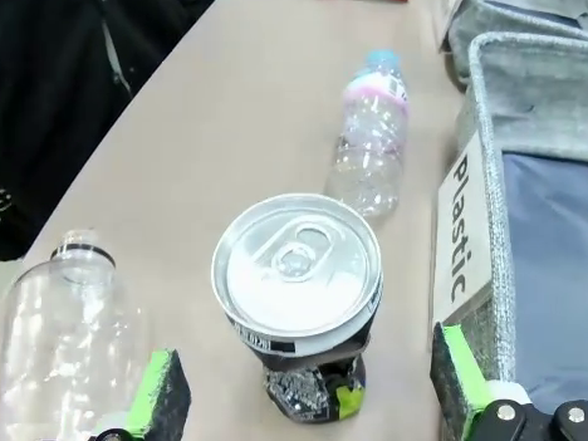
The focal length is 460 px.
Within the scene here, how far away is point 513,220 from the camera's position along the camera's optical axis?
0.30m

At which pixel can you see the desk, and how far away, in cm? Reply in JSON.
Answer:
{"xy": [220, 97], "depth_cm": 42.1}

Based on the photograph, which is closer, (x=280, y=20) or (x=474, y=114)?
(x=474, y=114)

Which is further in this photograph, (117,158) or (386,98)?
(117,158)

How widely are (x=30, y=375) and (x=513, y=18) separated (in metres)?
0.42

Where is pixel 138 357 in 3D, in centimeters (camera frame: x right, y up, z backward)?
(-9.3, -8.2, -25.5)

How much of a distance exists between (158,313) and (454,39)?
0.36 m

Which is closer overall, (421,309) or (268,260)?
(268,260)

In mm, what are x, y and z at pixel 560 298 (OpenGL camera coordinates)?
(171, -49, -254)

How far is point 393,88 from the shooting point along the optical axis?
0.33 m

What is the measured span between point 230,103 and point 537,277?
0.30 m

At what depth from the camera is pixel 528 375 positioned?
0.22m

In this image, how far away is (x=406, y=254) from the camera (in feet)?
0.96

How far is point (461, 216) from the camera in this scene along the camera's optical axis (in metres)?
0.25

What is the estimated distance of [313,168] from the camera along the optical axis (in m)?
0.35

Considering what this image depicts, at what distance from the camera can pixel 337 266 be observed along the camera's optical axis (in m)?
0.14

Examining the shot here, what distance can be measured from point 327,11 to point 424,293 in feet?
1.31

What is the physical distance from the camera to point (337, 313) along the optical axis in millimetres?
133
